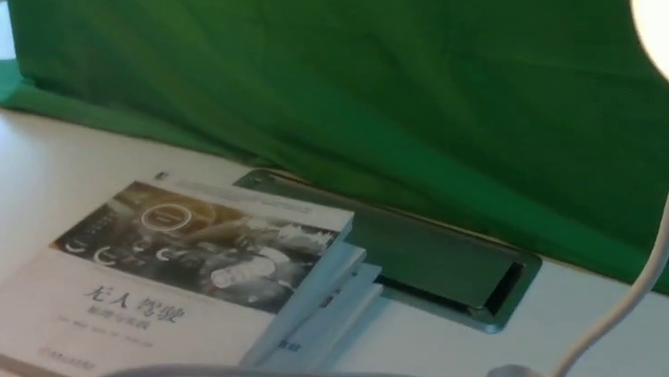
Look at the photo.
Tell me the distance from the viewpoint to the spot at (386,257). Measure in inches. 26.5 inches
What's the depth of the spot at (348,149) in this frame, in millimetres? 725 millimetres
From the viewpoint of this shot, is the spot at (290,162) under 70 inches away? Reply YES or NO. YES
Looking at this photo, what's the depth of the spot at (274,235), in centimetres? 62.5 centimetres
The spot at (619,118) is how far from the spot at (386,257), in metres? 0.214 metres
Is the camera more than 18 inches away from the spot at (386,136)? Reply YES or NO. YES
